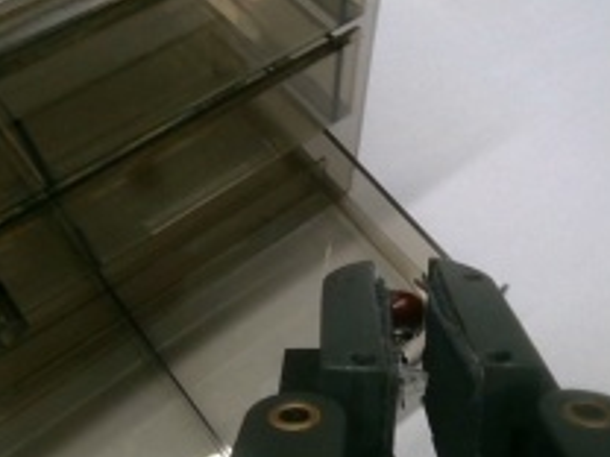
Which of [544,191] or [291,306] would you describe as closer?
[291,306]

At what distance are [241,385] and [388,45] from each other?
0.469 feet

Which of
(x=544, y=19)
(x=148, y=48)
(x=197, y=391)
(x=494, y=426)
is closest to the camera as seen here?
(x=494, y=426)

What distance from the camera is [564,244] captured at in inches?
8.00

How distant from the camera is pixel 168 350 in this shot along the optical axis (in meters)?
0.179

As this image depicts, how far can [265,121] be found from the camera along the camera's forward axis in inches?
6.06

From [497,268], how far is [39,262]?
13.2cm

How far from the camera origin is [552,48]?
24.9 cm

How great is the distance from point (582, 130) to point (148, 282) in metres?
0.160

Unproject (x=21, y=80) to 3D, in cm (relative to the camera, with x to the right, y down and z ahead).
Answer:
(-4.5, -2.3, 10.5)

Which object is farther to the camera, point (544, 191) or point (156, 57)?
point (544, 191)

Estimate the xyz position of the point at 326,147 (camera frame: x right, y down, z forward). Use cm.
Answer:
(0.7, -2.3, 18.4)

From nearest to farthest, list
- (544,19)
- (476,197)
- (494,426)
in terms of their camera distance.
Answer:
(494,426) → (476,197) → (544,19)

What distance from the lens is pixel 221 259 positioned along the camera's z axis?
0.634 ft

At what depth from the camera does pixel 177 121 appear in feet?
0.443

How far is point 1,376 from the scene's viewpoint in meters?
0.170

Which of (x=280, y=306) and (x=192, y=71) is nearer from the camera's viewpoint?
(x=192, y=71)

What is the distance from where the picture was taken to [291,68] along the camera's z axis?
0.482ft

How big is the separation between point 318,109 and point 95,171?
0.200 feet

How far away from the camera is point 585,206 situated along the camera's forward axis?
211 millimetres

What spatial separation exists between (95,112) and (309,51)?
0.052 meters

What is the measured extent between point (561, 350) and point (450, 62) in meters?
0.117

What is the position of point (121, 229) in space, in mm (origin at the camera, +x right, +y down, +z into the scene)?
(-41, 1, 146)
